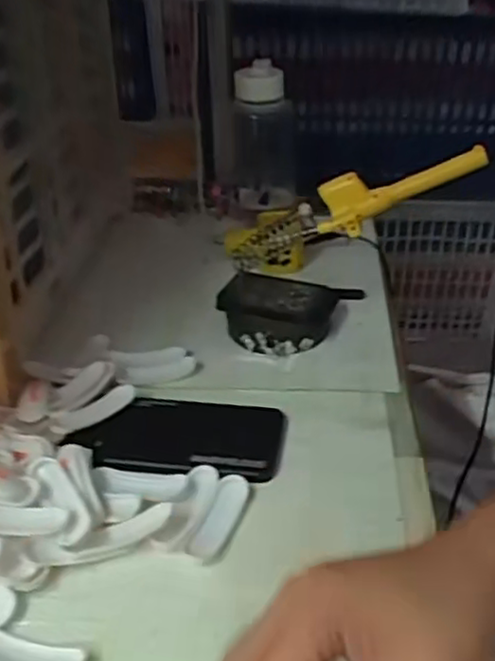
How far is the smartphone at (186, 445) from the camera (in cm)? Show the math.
Opposite edges: (62, 440), (281, 459)
Physical size across the line of sight ≈ 16.7 cm
Size in the image = sqrt((281 - 62)^2 + (459 - 440)^2) = 220 px
Focal length ≈ 670 px
Depth = focal length * physical size / size in the image = 670 * 16.7 / 220 = 50.9 cm
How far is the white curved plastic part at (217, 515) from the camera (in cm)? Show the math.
Opposite edges: (242, 476), (198, 559)
Physical size across the line of sight ≈ 6.2 cm
Size in the image = sqrt((242 - 198)^2 + (559 - 476)^2) = 94 px
Depth = focal length * physical size / size in the image = 670 * 6.2 / 94 = 44.2 cm
